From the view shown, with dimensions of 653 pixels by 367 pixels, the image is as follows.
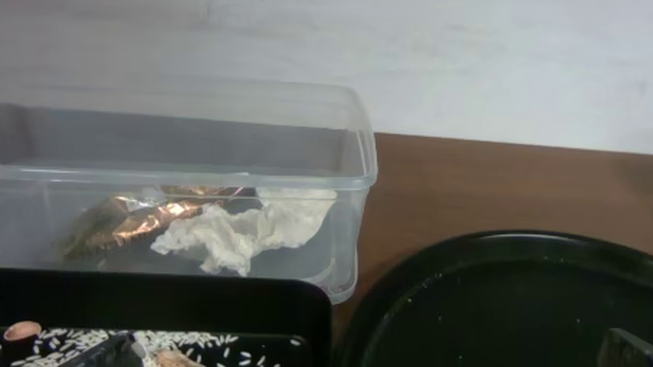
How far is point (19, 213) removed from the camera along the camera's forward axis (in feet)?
1.028

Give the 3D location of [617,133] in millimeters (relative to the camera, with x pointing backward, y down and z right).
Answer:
(-620, -72, 411)

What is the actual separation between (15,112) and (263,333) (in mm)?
323

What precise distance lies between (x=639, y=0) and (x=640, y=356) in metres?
0.623

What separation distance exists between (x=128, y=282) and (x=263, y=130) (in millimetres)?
210

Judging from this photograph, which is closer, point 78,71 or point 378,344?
point 378,344

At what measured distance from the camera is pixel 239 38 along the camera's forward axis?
59.5 cm

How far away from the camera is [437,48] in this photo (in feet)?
1.916

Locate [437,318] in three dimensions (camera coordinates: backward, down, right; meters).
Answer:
(-0.332, 0.099, 0.082)

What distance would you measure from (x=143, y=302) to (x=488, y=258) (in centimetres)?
27.2

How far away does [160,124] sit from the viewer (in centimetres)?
47.2

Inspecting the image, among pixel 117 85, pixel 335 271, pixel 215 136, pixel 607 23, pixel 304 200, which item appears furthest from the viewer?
pixel 117 85

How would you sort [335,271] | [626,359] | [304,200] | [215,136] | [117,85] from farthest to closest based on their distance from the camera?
[117,85], [215,136], [335,271], [304,200], [626,359]

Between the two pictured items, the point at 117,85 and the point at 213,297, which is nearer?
the point at 213,297

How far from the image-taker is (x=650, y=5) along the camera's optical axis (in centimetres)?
53.9

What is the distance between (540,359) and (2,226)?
36.8 cm

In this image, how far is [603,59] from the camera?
575mm

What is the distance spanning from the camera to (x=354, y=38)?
0.586 meters

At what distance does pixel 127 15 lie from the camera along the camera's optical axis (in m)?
0.589

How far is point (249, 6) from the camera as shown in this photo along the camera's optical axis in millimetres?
576

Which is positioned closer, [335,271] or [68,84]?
[335,271]

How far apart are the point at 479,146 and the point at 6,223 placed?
1.692ft

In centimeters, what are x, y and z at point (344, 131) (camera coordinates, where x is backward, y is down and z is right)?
(-46.4, -5.1, 1.9)
